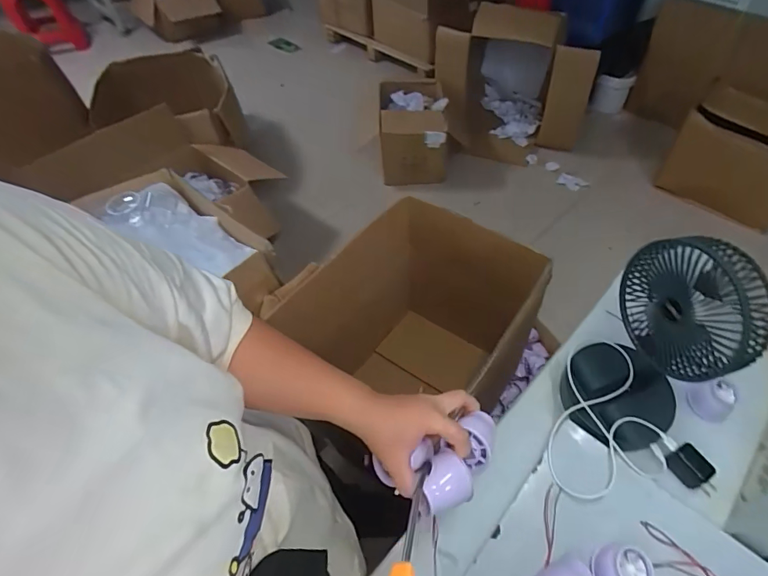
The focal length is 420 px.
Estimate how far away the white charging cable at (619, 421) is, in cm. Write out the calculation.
Opposite edges: (599, 342), (599, 499)
Physical size ~ 22.9 cm
Size in the image = 499 - 342 = 157 px
Depth = focal length * physical size / size in the image = 420 * 22.9 / 157 = 61.3 cm
